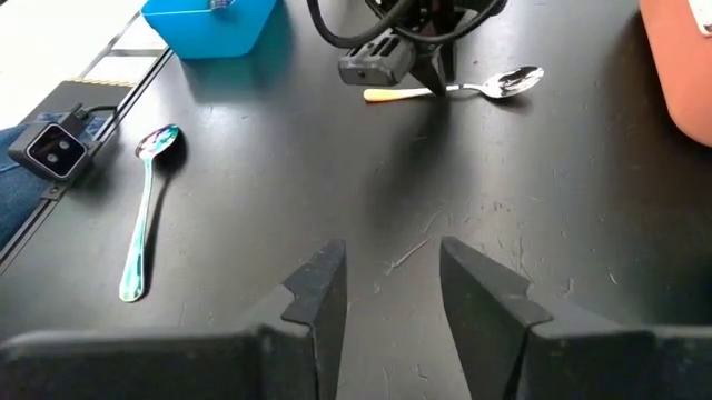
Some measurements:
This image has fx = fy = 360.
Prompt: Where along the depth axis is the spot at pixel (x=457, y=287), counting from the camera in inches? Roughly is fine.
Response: Approximately 3 inches.

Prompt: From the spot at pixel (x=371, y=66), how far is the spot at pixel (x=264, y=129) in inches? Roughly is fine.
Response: It comes to 7 inches.

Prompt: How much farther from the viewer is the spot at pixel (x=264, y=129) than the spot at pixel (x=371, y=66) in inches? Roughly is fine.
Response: By about 5 inches.

